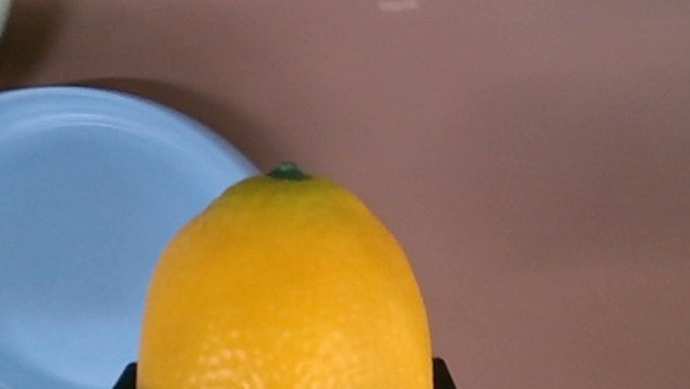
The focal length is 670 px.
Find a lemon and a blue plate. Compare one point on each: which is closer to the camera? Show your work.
Lemon: pixel (285, 379), depth: about 11.7 cm
Blue plate: pixel (11, 235), depth: about 29.6 cm
Depths: 11.7 < 29.6
Closer to the camera: lemon
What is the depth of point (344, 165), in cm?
29.5
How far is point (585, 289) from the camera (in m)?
0.314
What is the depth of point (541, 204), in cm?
30.1
